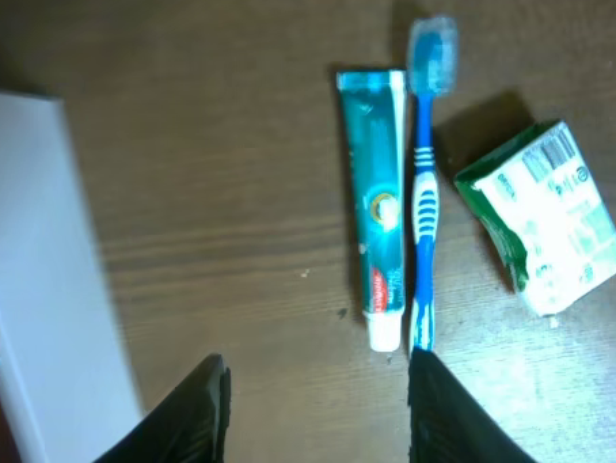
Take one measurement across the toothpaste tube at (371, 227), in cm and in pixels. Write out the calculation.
Physical size ~ 14.6 cm
Opposite edges: (371, 71), (371, 346)
Size in the image = 346 - 71 = 275 px
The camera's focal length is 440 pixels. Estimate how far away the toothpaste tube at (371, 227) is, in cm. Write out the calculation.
Distance = focal length * physical size / size in the image = 440 * 14.6 / 275 = 23.4 cm
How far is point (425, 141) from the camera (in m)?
0.226
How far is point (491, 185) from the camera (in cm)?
20.8
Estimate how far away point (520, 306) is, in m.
0.254
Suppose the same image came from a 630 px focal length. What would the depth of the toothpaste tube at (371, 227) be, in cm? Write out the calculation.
Distance = focal length * physical size / size in the image = 630 * 14.6 / 275 = 33.4 cm
